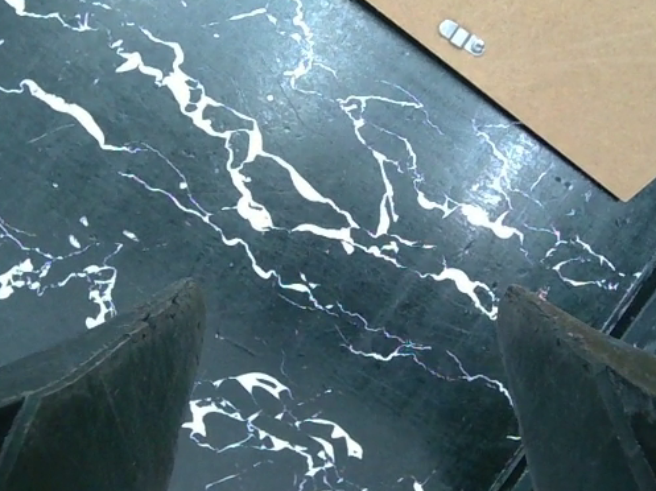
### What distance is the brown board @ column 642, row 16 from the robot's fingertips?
approximately 22.1 cm

